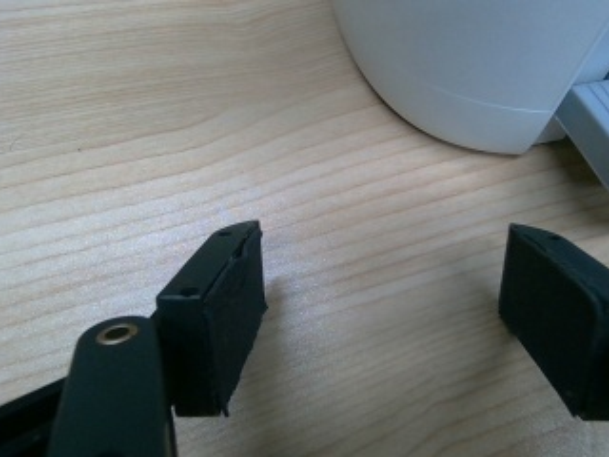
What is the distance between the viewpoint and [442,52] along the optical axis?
0.334 feet

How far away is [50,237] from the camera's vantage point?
122 millimetres

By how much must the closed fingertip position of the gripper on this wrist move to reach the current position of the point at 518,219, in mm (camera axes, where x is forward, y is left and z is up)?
(3, -41, 9)

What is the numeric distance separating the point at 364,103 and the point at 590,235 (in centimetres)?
8.2

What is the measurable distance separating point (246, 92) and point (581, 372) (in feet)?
0.421

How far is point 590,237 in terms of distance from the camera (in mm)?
110

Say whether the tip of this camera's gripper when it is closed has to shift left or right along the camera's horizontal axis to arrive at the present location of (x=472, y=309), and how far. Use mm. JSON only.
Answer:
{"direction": "right", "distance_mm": 23}

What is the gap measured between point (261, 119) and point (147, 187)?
4.3 centimetres

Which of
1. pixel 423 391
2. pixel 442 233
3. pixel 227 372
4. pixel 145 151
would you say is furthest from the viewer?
pixel 145 151

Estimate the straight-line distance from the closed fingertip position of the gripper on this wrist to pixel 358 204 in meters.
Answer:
0.017

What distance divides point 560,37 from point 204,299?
0.298 feet

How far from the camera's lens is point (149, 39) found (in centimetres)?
16.6

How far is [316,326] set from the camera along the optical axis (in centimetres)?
10.3

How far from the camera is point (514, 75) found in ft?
0.316

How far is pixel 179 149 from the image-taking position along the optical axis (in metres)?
0.135

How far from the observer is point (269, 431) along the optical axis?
92 millimetres

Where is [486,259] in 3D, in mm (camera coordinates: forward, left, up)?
(109, -50, -9)

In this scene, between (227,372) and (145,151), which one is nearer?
(227,372)

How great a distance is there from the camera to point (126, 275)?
11.4 centimetres

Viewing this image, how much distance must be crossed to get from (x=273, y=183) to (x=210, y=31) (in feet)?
0.265

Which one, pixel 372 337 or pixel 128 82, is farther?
pixel 128 82

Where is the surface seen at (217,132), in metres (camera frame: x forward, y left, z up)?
(0.138, 0.028, 0.032)

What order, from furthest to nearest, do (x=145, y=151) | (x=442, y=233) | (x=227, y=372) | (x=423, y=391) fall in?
1. (x=145, y=151)
2. (x=442, y=233)
3. (x=423, y=391)
4. (x=227, y=372)

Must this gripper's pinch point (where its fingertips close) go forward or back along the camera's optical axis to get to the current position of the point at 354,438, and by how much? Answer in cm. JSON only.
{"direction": "back", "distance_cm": 2.1}

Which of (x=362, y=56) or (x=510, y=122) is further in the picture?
(x=362, y=56)

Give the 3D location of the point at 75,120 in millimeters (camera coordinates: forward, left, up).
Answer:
(145, 77, 36)
